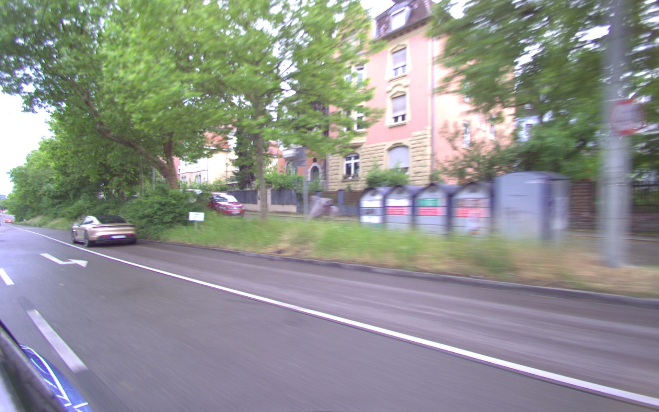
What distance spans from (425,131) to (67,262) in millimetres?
19030

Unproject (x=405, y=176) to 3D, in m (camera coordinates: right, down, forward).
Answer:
(4.62, -1.56, 19.60)

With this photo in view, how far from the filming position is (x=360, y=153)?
2580cm

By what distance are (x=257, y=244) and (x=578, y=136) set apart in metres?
14.8

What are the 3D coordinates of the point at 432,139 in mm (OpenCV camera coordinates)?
(6831, -3971, 21595)

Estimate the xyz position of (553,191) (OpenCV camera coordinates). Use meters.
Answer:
(4.74, -0.26, 7.10)

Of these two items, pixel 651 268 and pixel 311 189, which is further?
pixel 311 189

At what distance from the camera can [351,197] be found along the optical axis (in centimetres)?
2271

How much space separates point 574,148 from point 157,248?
17488 millimetres

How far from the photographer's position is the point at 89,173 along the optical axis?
82.5ft

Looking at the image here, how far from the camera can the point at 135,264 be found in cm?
1002

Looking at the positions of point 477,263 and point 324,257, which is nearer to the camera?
point 477,263

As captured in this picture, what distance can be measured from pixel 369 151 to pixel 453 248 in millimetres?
18282

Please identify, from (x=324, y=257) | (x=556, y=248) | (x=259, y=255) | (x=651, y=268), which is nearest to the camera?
(x=651, y=268)

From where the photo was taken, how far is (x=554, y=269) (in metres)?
5.79

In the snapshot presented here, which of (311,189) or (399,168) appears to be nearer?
(399,168)

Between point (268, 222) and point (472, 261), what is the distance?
7.92 metres

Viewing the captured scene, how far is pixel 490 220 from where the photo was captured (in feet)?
24.0

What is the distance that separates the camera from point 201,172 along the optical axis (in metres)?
51.0

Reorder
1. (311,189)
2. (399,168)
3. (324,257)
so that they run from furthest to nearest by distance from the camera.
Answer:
(311,189)
(399,168)
(324,257)

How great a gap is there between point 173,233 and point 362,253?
35.7 ft

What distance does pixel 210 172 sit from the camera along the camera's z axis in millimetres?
50561

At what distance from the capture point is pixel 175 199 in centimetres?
1752
